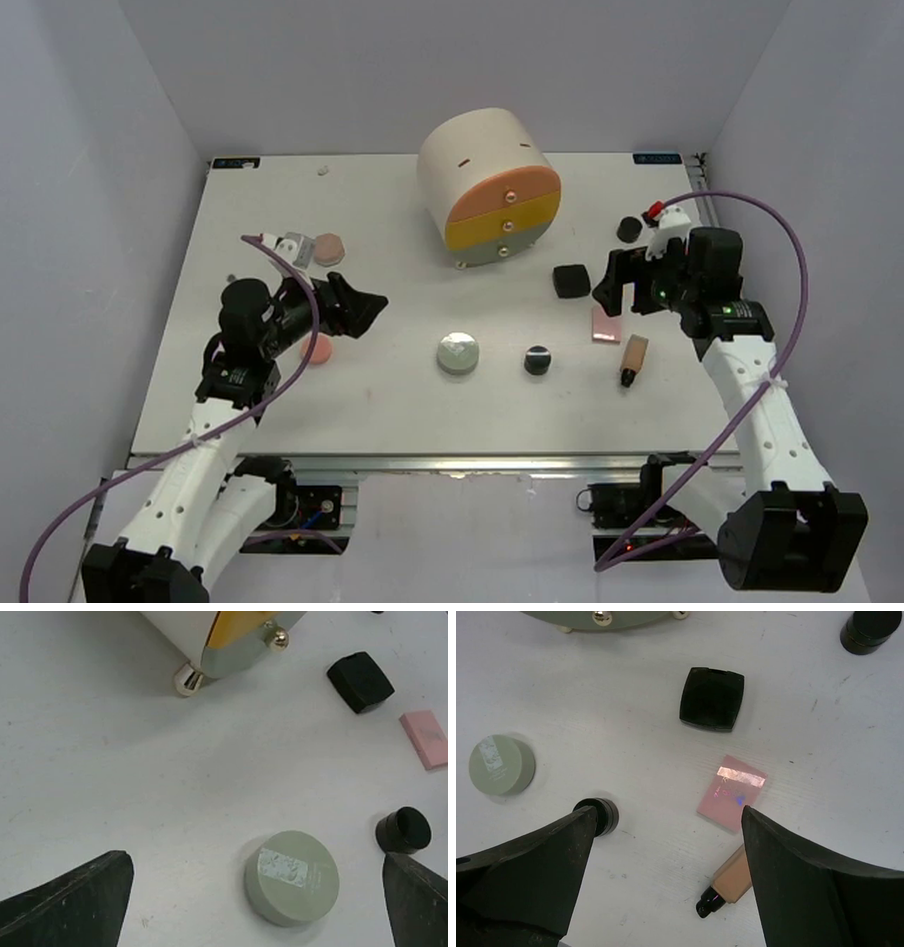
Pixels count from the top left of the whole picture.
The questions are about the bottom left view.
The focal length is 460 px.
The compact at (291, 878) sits 14 inches from the camera.
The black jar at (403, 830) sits 17 inches from the camera.
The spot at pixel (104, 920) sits 5 inches from the camera.
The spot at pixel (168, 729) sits 17 inches from the camera.
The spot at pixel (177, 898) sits 14 inches from the camera.
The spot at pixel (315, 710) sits 20 inches from the camera.
